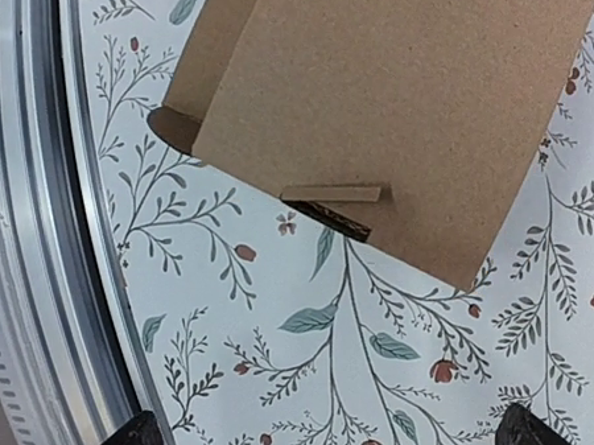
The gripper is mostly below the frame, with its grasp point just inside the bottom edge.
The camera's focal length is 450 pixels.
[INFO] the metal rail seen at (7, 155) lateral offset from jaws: 21.4 centimeters left
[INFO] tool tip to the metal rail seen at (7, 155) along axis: 18.0 centimeters
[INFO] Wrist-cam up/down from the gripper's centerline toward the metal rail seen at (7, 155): Up
